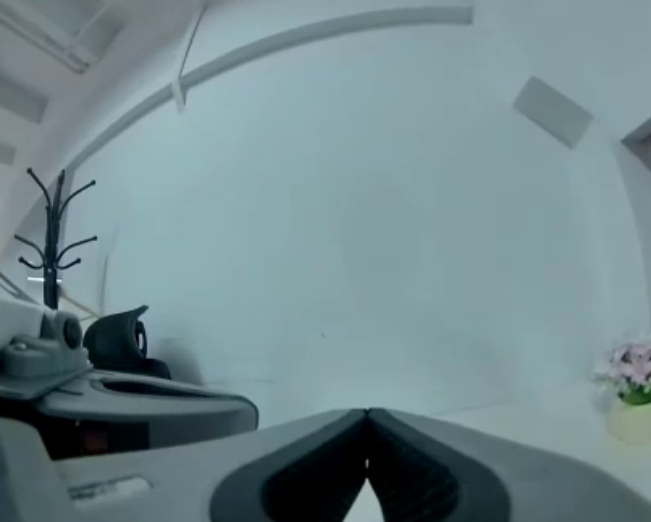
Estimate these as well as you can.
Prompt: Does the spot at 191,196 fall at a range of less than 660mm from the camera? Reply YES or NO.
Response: NO

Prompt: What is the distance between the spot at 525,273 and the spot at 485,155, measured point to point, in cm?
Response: about 37.7cm

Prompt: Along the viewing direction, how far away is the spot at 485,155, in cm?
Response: about 61.9cm

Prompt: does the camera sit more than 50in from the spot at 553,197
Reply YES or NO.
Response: NO

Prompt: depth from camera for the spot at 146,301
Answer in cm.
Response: about 88.9cm

